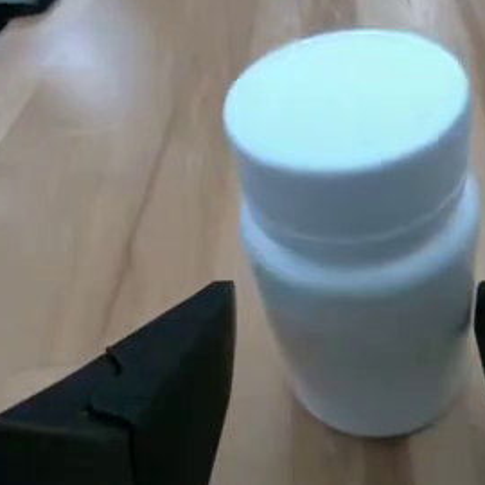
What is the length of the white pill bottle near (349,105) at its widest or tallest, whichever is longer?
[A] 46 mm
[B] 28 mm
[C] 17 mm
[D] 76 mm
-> [D]
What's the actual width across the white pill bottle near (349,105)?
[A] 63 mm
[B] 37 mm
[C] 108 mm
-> [B]
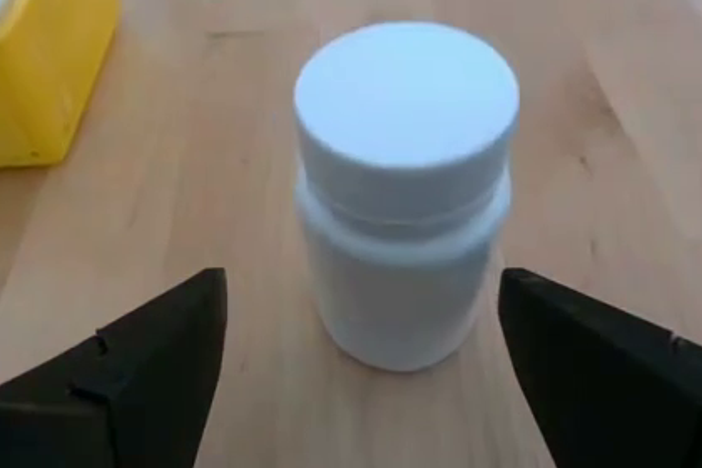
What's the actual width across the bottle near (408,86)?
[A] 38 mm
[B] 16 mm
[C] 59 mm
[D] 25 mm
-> [A]
